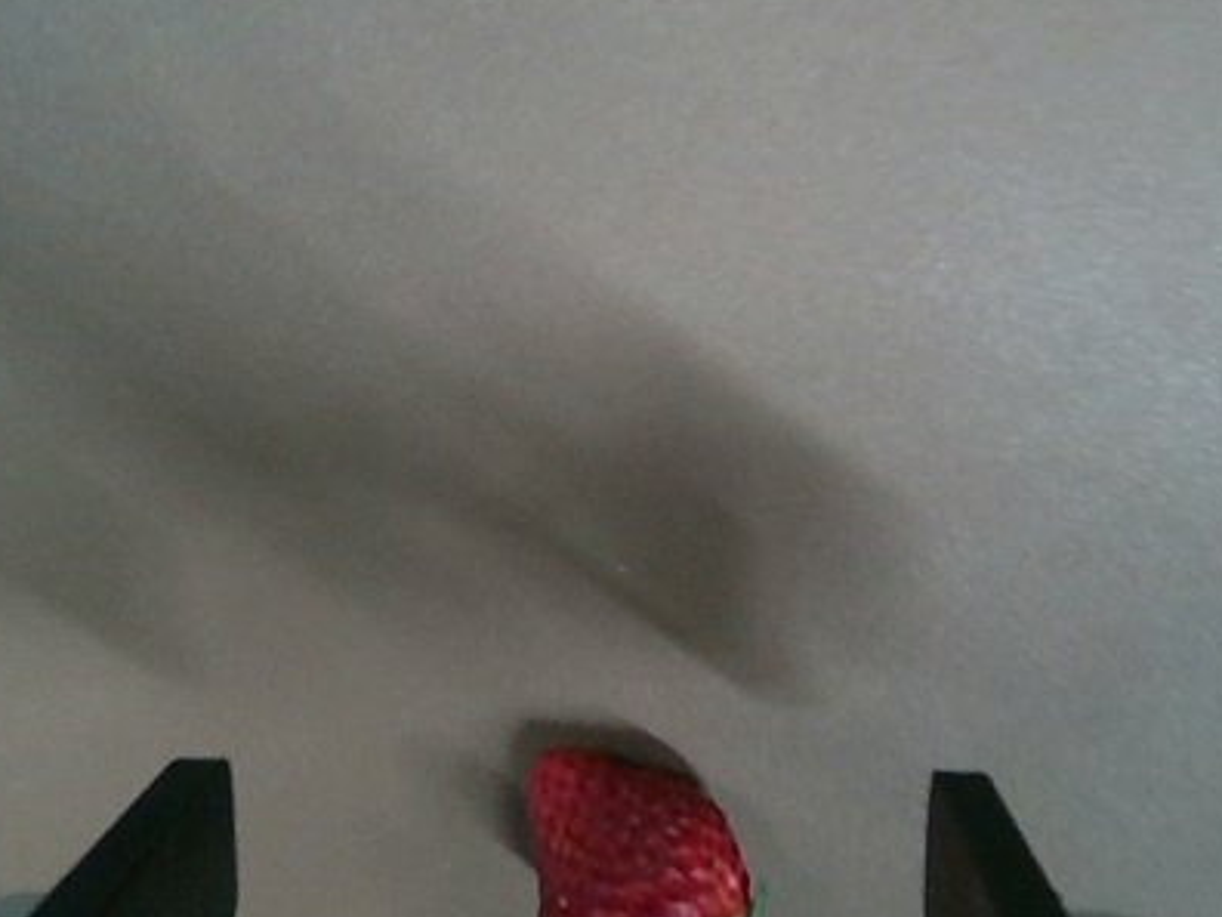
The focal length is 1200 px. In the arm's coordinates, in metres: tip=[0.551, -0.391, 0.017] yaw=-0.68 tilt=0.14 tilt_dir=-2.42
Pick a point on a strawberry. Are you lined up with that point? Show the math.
Strawberry: pixel (643, 881)
Where the gripper would land: (593, 761)
Error right in the image ≈ 0.008 m
Error up in the image ≈ -0.013 m
Image right, in the arm's axes = (cos(yaw), sin(yaw)) = (cos(-0.68), sin(-0.68)) = (0.778, -0.629)
Image up, in the arm's axes = (-sin(yaw), cos(yaw)) = (0.629, 0.778)
Move = error right * image right + error up * image up = 0.008 * (0.778, -0.629) + (-0.013) * (0.629, 0.778) = (-0.002, -0.015) m
New position = tip + move = (0.551, -0.391) + (-0.002, -0.015) = (0.549, -0.406) m
Length of the move = sqrt((-0.002)^2 + (-0.015)^2) = 0.015 m
Lined up (within 0.02 m)? 0.015 < 0.02, so yes
